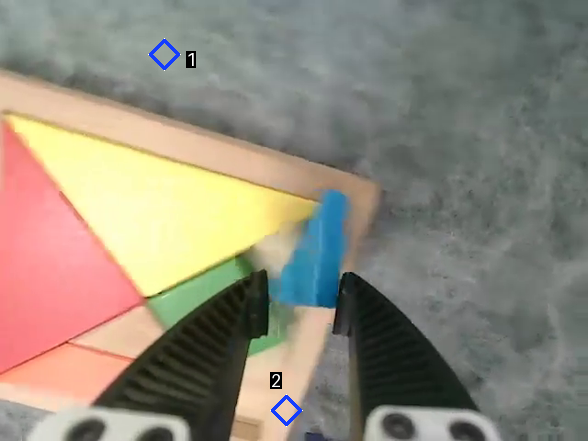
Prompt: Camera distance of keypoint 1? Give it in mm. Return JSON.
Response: {"result_mm": 130}

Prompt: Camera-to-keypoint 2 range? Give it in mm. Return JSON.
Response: {"result_mm": 167}

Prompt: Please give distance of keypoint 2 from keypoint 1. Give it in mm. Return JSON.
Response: {"result_mm": 138}

